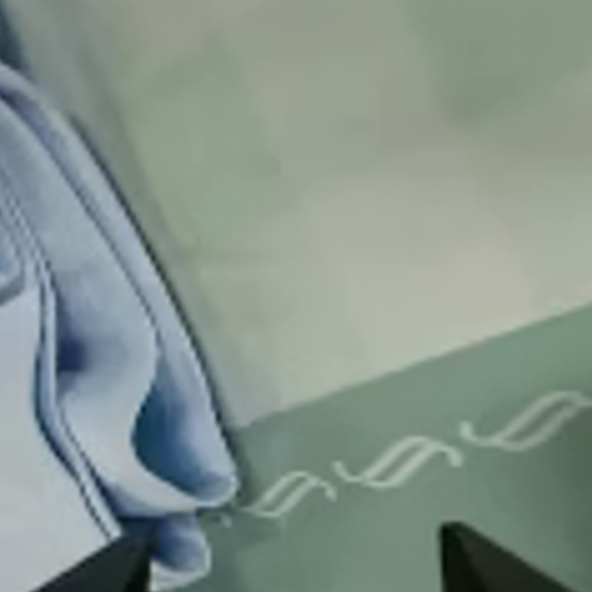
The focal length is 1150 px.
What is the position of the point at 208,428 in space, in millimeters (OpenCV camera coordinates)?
(-22, 34, 292)

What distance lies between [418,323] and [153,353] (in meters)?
0.077

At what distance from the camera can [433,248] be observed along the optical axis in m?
0.243

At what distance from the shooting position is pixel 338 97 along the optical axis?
0.244 m

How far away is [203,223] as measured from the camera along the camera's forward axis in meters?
0.275

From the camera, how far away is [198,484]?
0.300 meters

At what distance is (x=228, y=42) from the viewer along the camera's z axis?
25.4cm

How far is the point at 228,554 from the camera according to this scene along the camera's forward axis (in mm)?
309

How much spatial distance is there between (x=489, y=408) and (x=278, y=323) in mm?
55

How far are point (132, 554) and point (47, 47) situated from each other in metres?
0.152

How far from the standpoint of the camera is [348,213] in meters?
0.251

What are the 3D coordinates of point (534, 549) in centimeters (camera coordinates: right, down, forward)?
(5.3, 5.6, 25.4)

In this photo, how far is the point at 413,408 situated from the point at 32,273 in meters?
0.114

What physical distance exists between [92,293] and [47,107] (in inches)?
1.92

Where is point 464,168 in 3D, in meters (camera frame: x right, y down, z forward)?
(0.034, -0.026, 0.233)

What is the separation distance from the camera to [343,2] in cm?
23.4

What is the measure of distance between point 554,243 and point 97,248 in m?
0.121

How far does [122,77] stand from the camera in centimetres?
27.3
